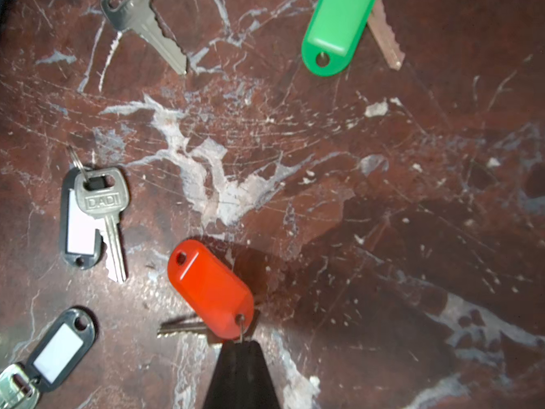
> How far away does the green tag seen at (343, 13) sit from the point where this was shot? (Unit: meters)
0.115 meters.
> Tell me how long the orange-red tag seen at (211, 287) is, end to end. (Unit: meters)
0.044 meters.
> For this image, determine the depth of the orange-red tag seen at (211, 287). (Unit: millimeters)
117 millimeters.
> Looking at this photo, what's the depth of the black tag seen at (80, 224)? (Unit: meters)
0.137 meters.
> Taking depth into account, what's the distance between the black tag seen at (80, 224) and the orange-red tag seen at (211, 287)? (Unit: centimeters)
7.4 centimeters.
